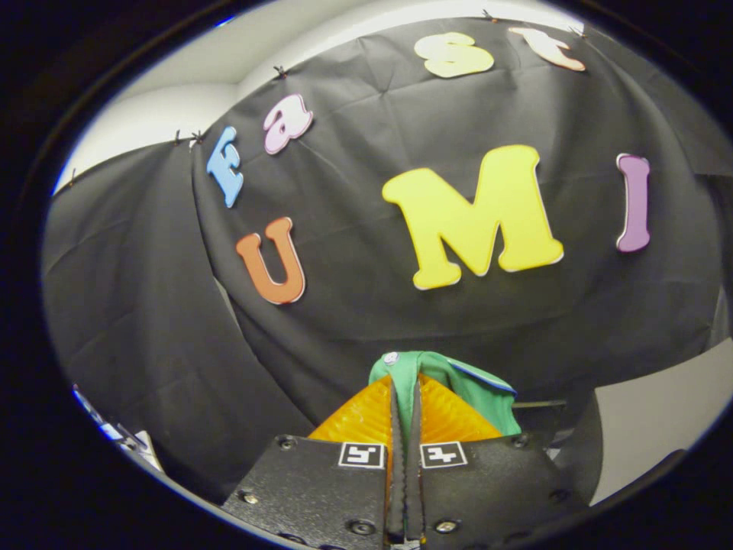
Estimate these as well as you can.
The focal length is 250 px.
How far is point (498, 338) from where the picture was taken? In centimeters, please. approx. 55.7 cm
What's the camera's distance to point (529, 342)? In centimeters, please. approx. 52.4 cm
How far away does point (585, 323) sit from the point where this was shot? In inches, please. approx. 17.3 in
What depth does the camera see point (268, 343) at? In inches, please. approx. 37.1 in
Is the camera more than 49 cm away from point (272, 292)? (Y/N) Y
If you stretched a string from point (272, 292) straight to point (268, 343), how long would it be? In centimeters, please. approx. 28.9 cm
